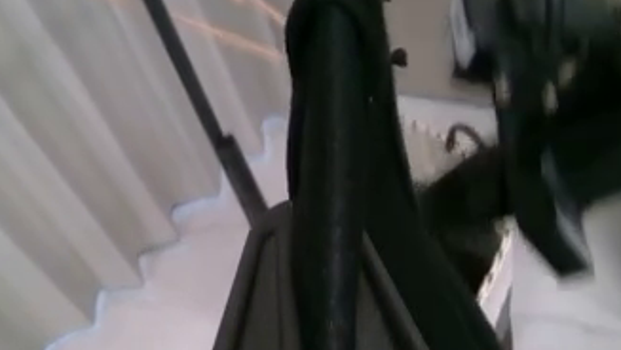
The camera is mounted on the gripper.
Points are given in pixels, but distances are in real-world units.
- straight-line distance the point at [88, 291] to the point at [183, 194]: 0.39 m
- straight-line distance the point at [114, 330] to the point at [37, 71]: 0.69 m
- straight-line distance the point at [595, 330] to the point at [65, 80]: 1.25 m
- the point at [37, 71] z-depth: 1.33 m
- lens-to-point at [56, 0] distance: 1.31 m
- closer to viewer the point at [595, 330] vs the point at [114, 330]: the point at [595, 330]
